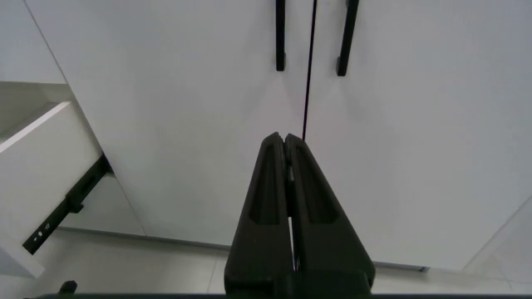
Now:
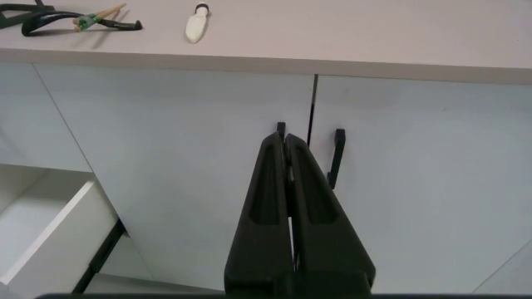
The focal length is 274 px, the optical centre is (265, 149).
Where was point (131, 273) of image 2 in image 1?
[121, 229]
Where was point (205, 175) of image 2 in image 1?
[193, 66]
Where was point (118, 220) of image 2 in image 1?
[102, 155]
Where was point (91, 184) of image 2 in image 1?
[67, 103]
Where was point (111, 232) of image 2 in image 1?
[94, 166]
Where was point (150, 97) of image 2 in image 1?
out of view
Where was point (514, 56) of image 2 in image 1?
out of view
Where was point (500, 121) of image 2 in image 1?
out of view
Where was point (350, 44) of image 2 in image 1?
out of view
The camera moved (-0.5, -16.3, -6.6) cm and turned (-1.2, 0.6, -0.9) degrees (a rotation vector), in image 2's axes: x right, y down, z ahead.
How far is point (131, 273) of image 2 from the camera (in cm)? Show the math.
Match in image 1: (121, 229)
Lens distortion: small
Corrected for the turn = (121, 229) rotated by (1.2, -0.6, 0.9) degrees = (117, 221)
Parallax in y = 221 − 273 = -52 px
Pixels from centre = 221 − 149 = 72 px
Depth = (focal length × move down − pixels from centre × move ahead) ÷ parallax = (274 × (-16.3) − 72 × (-6.6)) ÷ (-52) = (-4466.2 − (-475.2)) ÷ (-52) = -3991 ÷ (-52) = 76.8 cm
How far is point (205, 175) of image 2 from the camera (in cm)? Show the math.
Match in image 1: (193, 66)
Lens distortion: small
Corrected for the turn = (193, 66) rotated by (1.2, -0.6, 0.9) degrees = (191, 58)
Parallax in y = 58 − 175 = -117 px
Pixels from centre = 58 − 149 = -91 px
Depth = (focal length × move down − pixels from centre × move ahead) ÷ parallax = (274 × (-16.3) − (-91) × (-6.6)) ÷ (-117) = (-4466.2 − 600.6) ÷ (-117) = -5066.8 ÷ (-117) = 43.3 cm
